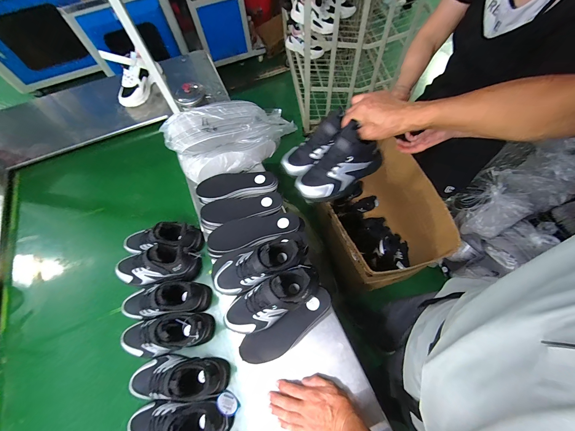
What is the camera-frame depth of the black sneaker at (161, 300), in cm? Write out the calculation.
Edges: (122, 305), (212, 292)
Real size across the view ≈ 22.3 cm
Size in the image = √((212 − 122)² + (305 − 292)²) = 91 px
Focal length ≈ 250 px
Distance from the camera = focal length × real size / size in the image = 250 × 22.3 / 91 = 61.3 cm
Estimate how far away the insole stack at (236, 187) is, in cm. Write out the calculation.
Edges: (195, 192), (277, 179)
Real size across the view ≈ 23.8 cm
Size in the image = √((277 − 195)² + (192 − 179)²) = 83 px
Distance from the camera = focal length × real size / size in the image = 250 × 23.8 / 83 = 71.7 cm
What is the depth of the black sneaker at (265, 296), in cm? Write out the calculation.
Edges: (227, 327), (316, 273)
Real size across the view ≈ 21.4 cm
Size in the image = √((316 − 227)² + (327 − 273)²) = 104 px
Distance from the camera = focal length × real size / size in the image = 250 × 21.4 / 104 = 51.4 cm
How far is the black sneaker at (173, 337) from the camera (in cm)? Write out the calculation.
Edges: (121, 345), (215, 321)
Real size across the view ≈ 22.5 cm
Size in the image = √((215 − 121)² + (345 − 321)²) = 97 px
Distance from the camera = focal length × real size / size in the image = 250 × 22.5 / 97 = 58.0 cm
